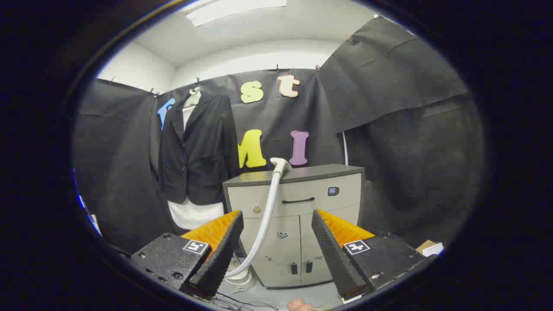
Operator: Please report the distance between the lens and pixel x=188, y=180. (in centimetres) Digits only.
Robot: 52
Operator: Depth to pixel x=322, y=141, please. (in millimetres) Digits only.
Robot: 1139
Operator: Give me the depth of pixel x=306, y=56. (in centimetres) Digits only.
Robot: 127
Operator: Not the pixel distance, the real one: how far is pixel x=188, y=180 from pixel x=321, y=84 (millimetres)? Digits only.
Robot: 1380
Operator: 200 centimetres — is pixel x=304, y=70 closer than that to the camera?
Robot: Yes.
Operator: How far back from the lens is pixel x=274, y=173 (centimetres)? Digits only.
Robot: 45
